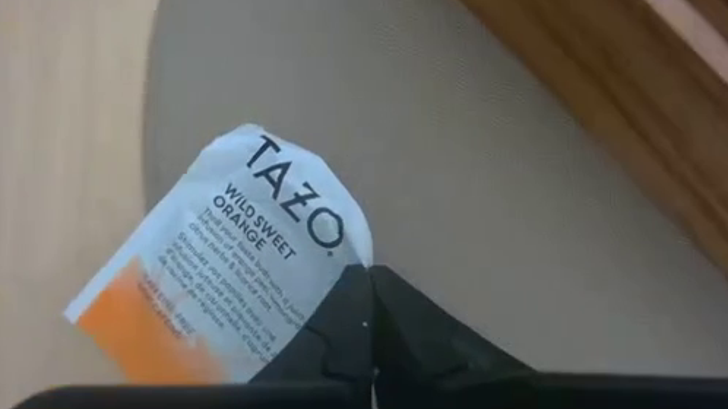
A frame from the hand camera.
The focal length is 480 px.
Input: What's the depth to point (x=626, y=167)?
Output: 17.0 centimetres
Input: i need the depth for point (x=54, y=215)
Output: 13.0 centimetres
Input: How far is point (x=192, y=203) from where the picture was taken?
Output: 11.8 centimetres
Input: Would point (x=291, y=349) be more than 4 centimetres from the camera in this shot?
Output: Yes
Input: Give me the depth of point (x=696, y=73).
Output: 13.0 centimetres
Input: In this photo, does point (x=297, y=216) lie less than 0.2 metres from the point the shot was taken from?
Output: Yes
